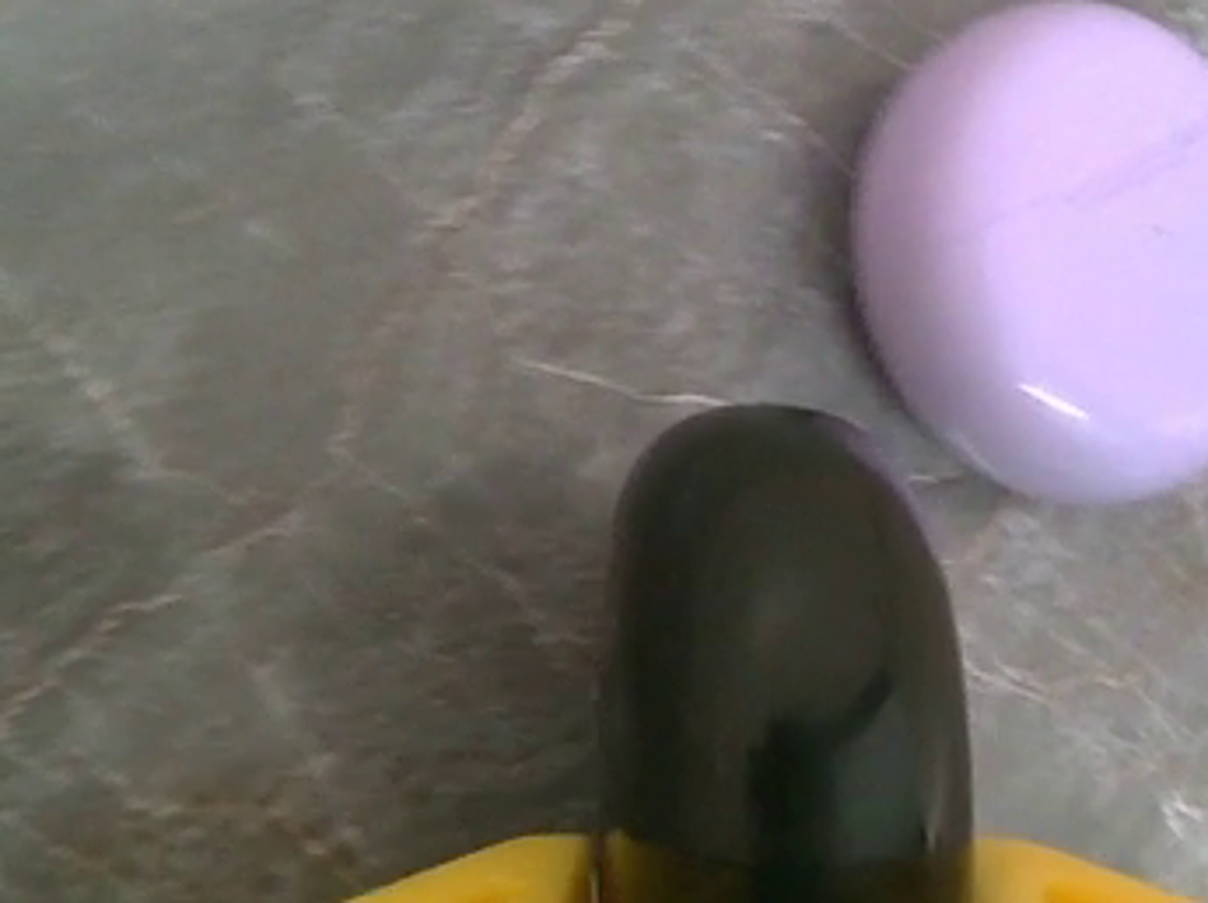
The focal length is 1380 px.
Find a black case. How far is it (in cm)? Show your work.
Location: (779, 673)
Endpoints: (603, 792), (971, 792)
Size in pixels = 971 - 603 = 368 px
Real size ≈ 2.0 cm
Distance = focal length · real size / size in pixels = 1380 · 2.0 / 368 = 7.5 cm
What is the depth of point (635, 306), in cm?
12.4
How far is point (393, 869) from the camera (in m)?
0.107
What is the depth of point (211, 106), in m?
0.107
